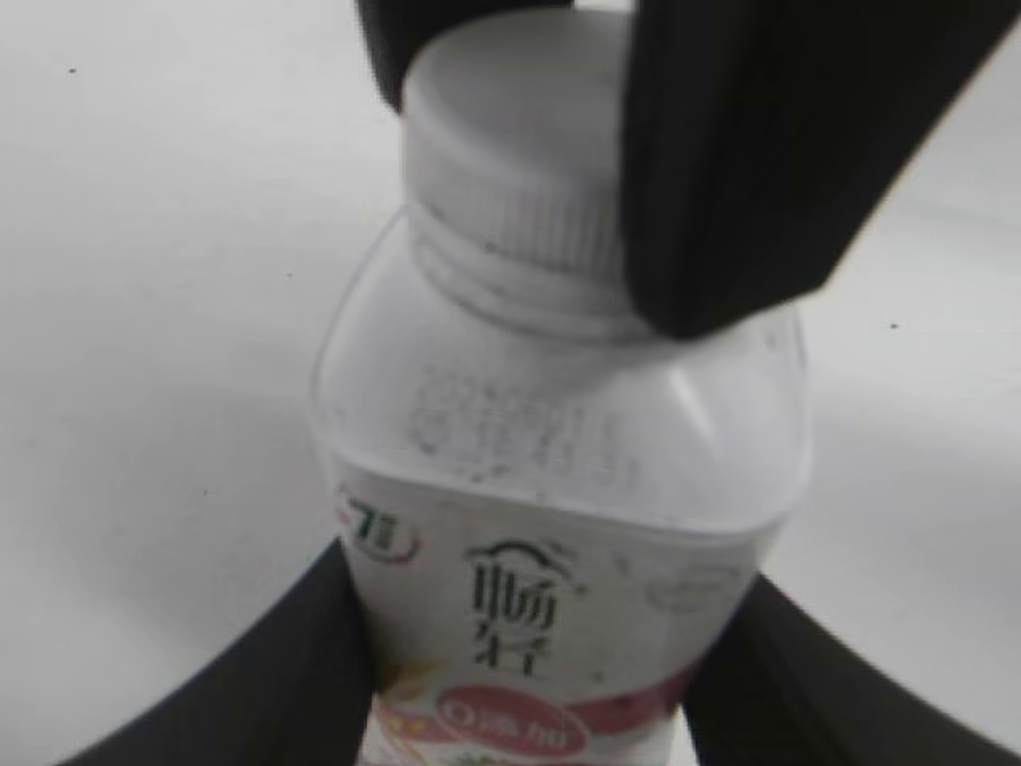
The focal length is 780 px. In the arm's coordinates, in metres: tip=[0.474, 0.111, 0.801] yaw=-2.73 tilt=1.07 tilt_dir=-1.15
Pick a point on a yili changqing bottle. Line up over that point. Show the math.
Yili changqing bottle: pixel (560, 529)
Going straight down, the gripper lands at: (525, 563)
Gap right in the image: about 0.004 m
Gap up in the image: about -0.017 m, ignoring height (the point only appears above the landing spot because of the viewpoint)
Image right, in the arm's axes = (cos(yaw), sin(yaw)) = (cos(-2.73), sin(-2.73)) = (-0.916, -0.400)
Image up, in the arm's axes = (-sin(yaw), cos(yaw)) = (0.400, -0.916)
Move = gap right * image right + gap up * image up = 0.004 * (-0.916, -0.400) + (-0.017) * (0.400, -0.916) = (-0.010, 0.014) m
New position = tip + move = (0.474, 0.111) + (-0.010, 0.014) = (0.464, 0.125) m
Length of the move = sqrt((-0.010)^2 + 0.014^2) = 0.017 m
Lined up before moving (within 0.02 m)? 0.017 < 0.02, so yes
